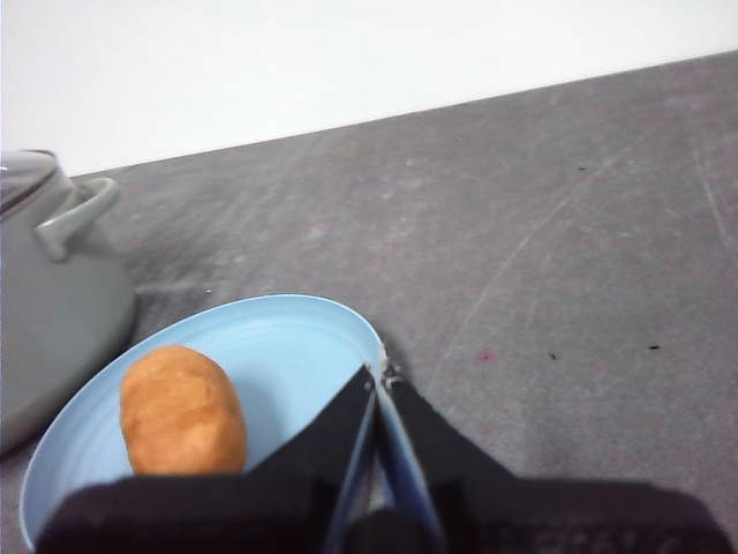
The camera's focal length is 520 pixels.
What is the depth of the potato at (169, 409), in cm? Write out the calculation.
Physical span ~ 5.9 cm
Edge pixels: (119, 409), (242, 409)
Apparent span = 242 - 119 = 123 px
Depth = focal length * physical span / apparent span = 520 * 5.9 / 123 = 24.9 cm
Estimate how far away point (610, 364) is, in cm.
28.0
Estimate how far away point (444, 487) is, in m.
0.068
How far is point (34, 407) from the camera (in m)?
0.308
